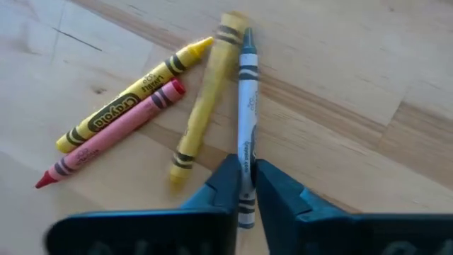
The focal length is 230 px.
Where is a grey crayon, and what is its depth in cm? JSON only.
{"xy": [246, 106], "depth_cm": 9.6}
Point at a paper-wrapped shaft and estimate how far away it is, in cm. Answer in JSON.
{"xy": [245, 144], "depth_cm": 9.8}
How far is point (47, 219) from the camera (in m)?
0.105
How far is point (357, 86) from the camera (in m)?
0.093
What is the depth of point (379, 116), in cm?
9.3
